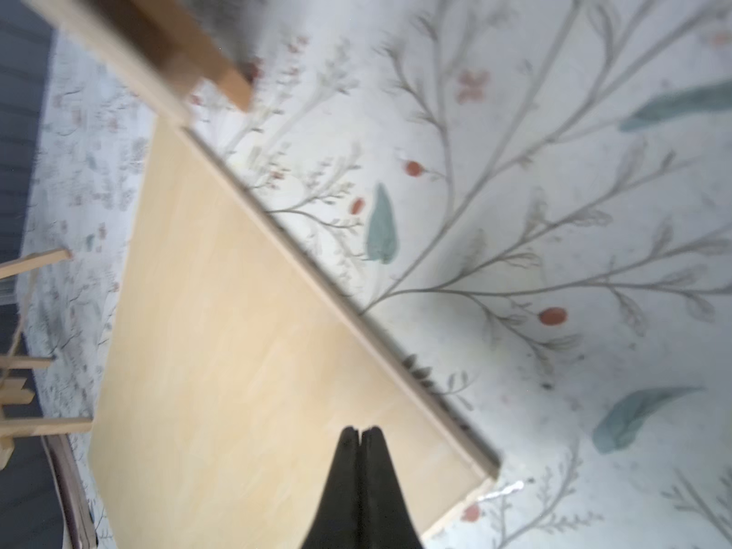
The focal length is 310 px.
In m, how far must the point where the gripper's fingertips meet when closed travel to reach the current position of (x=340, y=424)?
0.063

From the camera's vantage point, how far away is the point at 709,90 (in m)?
0.079

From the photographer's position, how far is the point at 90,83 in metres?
0.315

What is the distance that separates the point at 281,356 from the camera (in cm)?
17.4

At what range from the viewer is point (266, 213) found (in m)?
0.177

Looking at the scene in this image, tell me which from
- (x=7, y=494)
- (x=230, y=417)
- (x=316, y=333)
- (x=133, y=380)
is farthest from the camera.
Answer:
(x=7, y=494)

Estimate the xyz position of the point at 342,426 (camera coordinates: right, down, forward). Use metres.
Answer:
(-0.012, 0.070, 0.153)

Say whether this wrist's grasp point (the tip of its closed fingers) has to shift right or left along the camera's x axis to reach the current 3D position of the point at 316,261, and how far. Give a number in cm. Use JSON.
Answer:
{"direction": "left", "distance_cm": 2.6}

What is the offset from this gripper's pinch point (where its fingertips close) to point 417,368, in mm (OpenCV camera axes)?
(22, -12, 36)

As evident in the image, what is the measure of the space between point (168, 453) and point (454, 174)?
1.027 feet

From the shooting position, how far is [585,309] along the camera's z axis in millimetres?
98

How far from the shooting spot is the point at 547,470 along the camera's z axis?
0.109 metres

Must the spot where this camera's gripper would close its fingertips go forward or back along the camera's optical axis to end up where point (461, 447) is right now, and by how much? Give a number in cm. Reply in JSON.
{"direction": "forward", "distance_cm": 2.5}

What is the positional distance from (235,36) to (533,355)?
22.0 cm

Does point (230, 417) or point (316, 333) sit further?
point (230, 417)

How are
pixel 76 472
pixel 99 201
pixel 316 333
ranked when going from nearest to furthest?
pixel 316 333, pixel 99 201, pixel 76 472

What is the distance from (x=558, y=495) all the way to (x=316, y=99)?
0.183 meters

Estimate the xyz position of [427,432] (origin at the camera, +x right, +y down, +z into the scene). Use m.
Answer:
(0.025, 0.061, 0.128)

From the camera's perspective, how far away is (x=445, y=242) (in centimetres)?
12.1

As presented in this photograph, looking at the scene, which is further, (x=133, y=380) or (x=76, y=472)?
(x=76, y=472)

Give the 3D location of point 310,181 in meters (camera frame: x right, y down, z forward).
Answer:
(-0.029, -0.045, 0.158)

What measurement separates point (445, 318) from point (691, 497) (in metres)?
0.082

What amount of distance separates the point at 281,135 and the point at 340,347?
0.110 meters

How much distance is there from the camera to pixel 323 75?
0.482ft

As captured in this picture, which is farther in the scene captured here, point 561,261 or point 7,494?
point 7,494

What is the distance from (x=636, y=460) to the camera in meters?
0.094

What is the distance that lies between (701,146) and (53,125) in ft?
2.002
